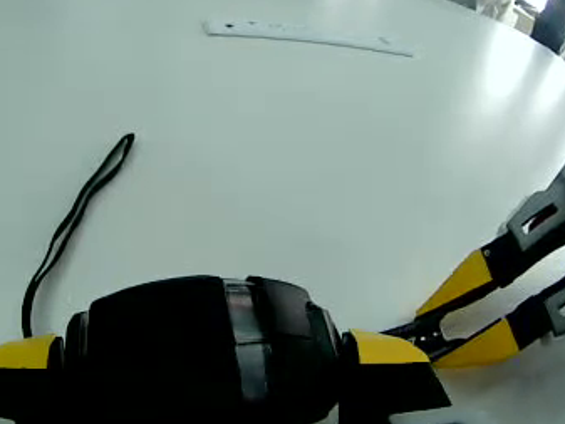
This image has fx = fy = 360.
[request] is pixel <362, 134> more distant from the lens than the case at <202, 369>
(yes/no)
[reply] Yes
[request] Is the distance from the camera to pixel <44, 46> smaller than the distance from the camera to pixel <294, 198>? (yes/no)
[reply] No
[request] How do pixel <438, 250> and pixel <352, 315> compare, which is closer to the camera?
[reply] Pixel <352, 315>
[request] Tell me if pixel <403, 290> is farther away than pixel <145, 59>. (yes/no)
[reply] No
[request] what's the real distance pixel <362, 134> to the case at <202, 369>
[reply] 25.1 cm
